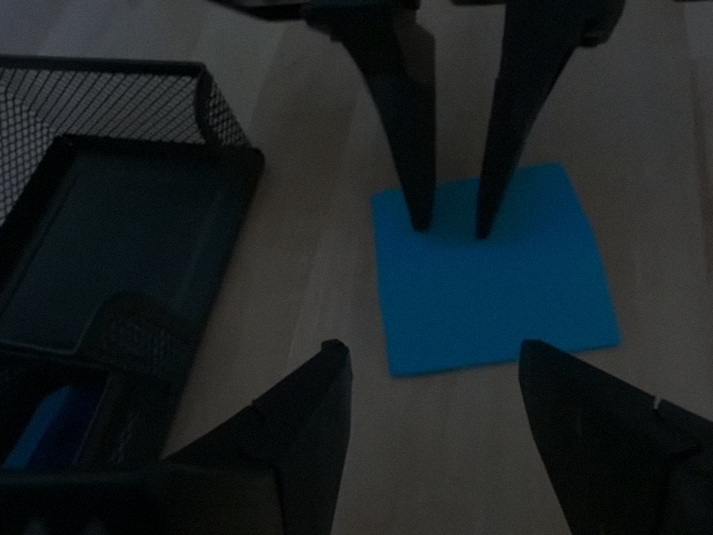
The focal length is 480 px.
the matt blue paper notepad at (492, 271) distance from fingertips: 7.2 cm
